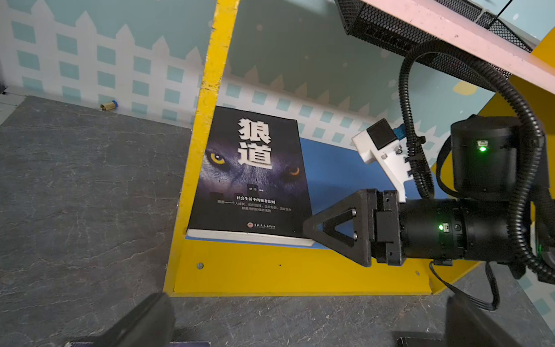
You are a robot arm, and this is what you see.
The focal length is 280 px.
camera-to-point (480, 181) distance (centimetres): 22.0
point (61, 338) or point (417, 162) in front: point (417, 162)
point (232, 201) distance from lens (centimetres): 33.4
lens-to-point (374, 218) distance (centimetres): 26.4
